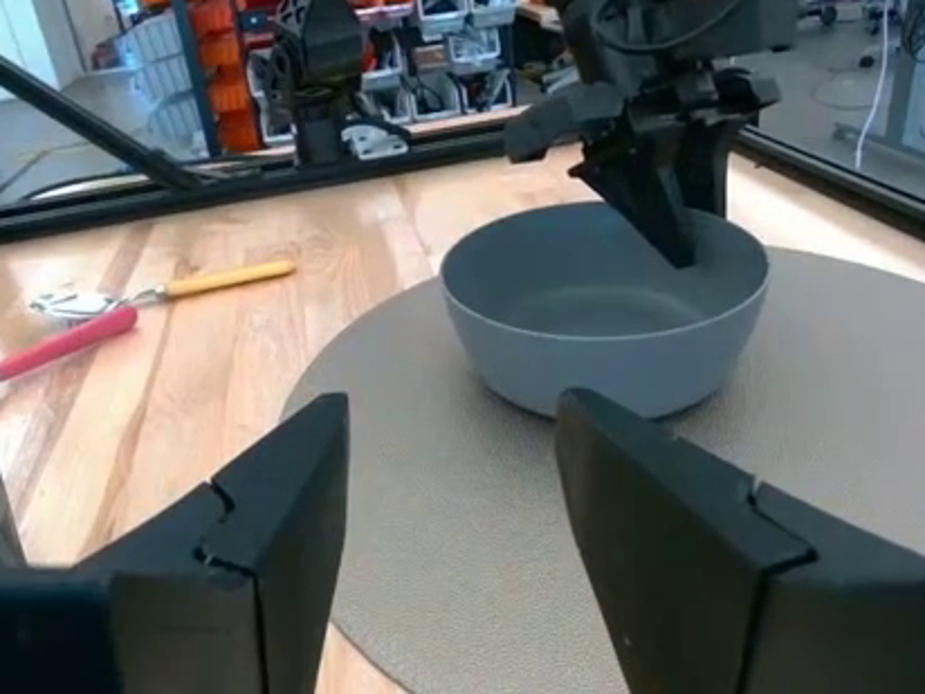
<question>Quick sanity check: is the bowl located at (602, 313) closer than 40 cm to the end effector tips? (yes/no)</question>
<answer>Yes</answer>
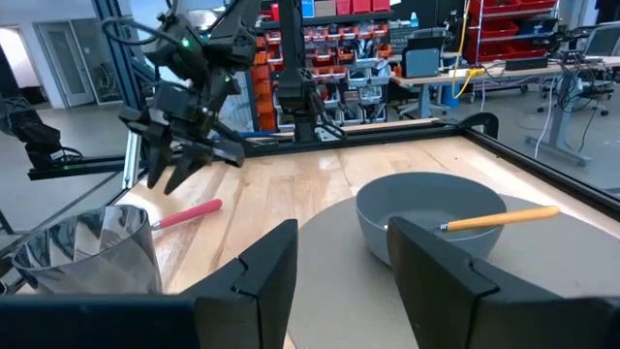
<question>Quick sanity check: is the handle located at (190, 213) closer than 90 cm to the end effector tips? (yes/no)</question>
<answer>Yes</answer>
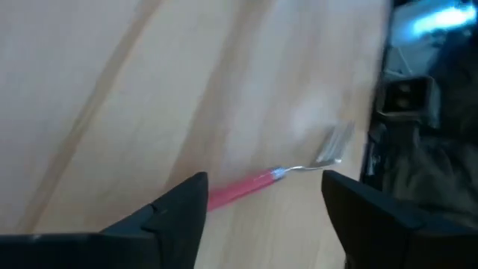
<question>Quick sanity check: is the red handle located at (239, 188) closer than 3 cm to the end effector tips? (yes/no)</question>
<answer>No</answer>
